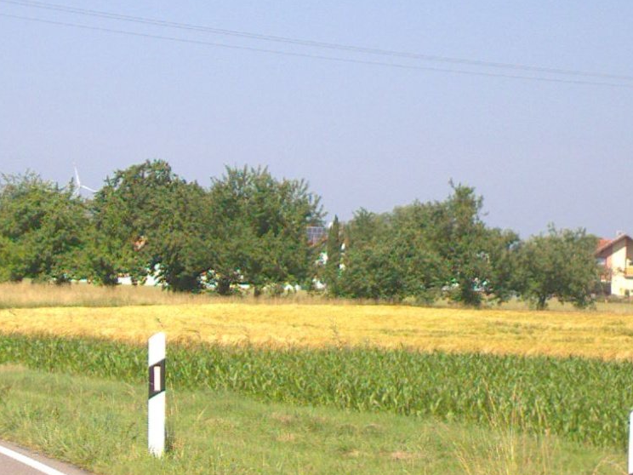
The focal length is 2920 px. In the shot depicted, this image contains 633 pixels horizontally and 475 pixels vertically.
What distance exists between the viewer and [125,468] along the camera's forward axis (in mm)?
21349

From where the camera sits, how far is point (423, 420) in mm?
42590

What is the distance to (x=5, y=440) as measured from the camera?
25.7 meters

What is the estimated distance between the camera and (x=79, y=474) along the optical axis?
21.4m

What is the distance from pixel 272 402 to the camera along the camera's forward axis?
154ft

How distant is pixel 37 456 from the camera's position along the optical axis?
77.0 ft
